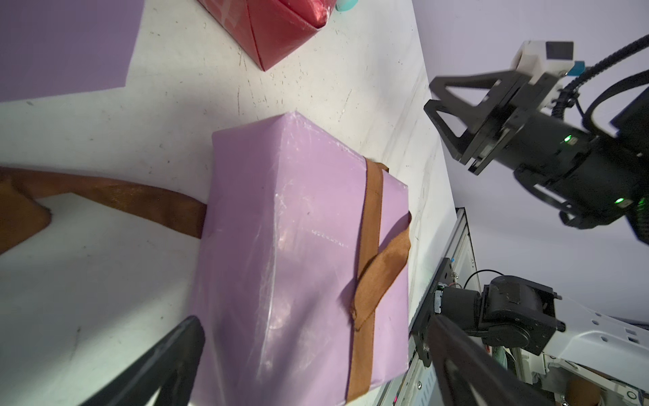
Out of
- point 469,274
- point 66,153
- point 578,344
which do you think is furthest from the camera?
point 469,274

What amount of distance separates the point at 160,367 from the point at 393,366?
129mm

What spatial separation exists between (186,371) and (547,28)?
68.8 centimetres

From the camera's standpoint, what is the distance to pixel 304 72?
228 mm

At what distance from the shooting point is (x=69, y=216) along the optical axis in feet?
0.347

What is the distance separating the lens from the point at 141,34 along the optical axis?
0.133m

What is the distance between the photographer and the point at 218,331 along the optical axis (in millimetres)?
95

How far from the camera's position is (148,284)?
4.91 inches

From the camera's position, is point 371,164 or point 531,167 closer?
point 371,164

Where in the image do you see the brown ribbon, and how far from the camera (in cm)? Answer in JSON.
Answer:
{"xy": [373, 217], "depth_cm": 13.8}

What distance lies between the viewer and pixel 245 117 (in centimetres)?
17.7

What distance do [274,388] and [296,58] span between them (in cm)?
23.9

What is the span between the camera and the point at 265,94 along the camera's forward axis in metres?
0.193

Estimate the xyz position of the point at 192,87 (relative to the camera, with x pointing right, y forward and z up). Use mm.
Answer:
(-84, 151, 70)

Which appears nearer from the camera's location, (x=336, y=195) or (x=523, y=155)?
(x=336, y=195)

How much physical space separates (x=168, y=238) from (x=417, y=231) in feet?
1.204

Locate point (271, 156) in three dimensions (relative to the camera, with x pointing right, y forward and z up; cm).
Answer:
(-2.1, 9.9, 1.8)

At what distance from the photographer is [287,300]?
94 mm
